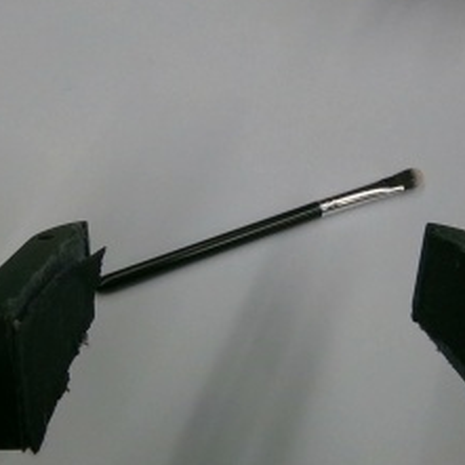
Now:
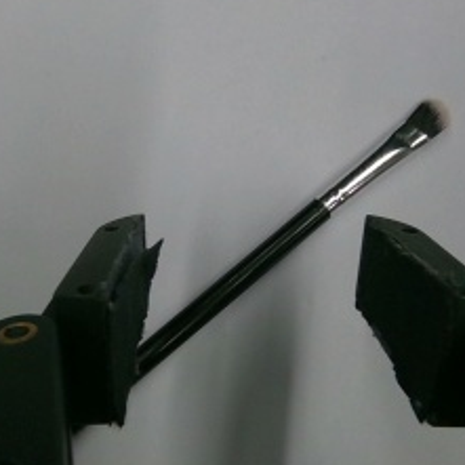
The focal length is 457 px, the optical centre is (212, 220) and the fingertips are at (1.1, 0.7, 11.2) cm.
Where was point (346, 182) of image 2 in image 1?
[341, 196]
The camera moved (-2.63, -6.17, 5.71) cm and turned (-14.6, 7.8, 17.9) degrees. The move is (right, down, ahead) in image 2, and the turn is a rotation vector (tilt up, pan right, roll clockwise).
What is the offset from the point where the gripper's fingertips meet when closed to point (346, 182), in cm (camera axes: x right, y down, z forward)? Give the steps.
Match in image 1: (341, 196)
Lens distortion: small
Corrected for the turn = (341, 196) rotated by (14.6, -7.8, -17.9) degrees = (250, 48)
Shift in y = 48 - 182 = -134 px
Pixels from centre = 48 - 220 = -172 px
Depth = (focal length · move down - pixels from centre · move ahead) / shift = (457 · (-6.17) - (-172) · 5.71) / (-134) = (-2819.69 - (-982.12)) / (-134) = -1837.57 / (-134) = 13.7 cm
Right of the camera = (x - centre x) · depth / focal length = (346 - 212) · 13.7 / 457 = 4.0 cm
Down from the camera = (y - centre y) · depth / focal length = (182 - 220) · 13.7 / 457 = -1.1 cm
Offset = (right, down, depth) - fingertips = (4.0, -1.1, 13.7) - (1.1, 0.7, 11.2) = (2.9, -1.8, 2.5) cm
Between the fingers? no
